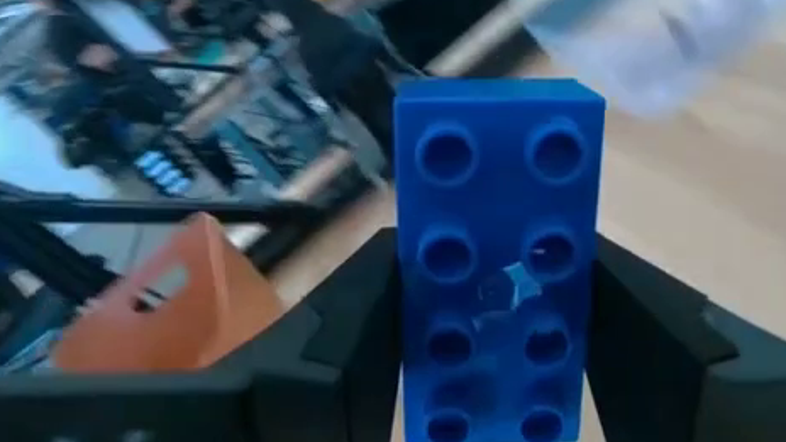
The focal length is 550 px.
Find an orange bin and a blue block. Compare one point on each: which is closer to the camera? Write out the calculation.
Orange bin: at (177, 336), depth ≈ 53.2 cm
Blue block: at (500, 138), depth ≈ 8.2 cm
Depths: 8.2 < 53.2
Answer: blue block
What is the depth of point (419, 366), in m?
0.09
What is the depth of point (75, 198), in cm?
54.1
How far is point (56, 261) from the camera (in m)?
0.55
